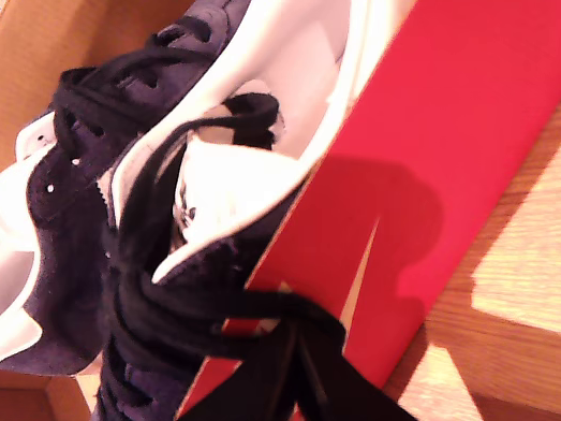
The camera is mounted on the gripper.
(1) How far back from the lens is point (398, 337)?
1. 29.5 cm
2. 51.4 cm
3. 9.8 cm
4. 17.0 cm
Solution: 4.
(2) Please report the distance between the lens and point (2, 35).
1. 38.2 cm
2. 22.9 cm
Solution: 2.
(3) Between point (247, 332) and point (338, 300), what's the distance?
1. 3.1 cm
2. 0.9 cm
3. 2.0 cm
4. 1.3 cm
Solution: 1.
